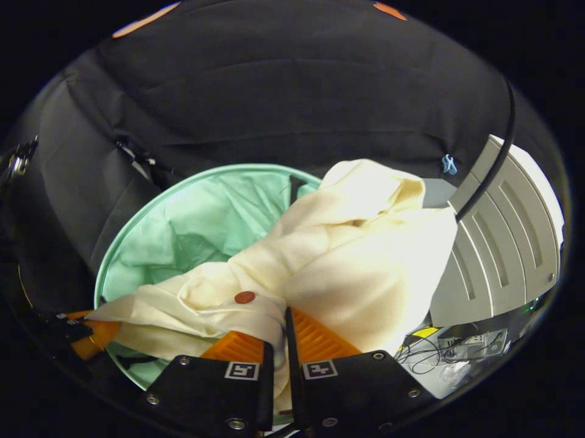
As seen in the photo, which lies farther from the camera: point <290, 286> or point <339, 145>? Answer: point <339, 145>
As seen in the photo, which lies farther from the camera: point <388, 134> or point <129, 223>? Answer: point <388, 134>
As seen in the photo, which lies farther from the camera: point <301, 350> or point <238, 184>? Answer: point <238, 184>
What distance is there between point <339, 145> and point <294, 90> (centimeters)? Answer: 32.6
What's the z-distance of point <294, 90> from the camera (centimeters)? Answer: 50.6
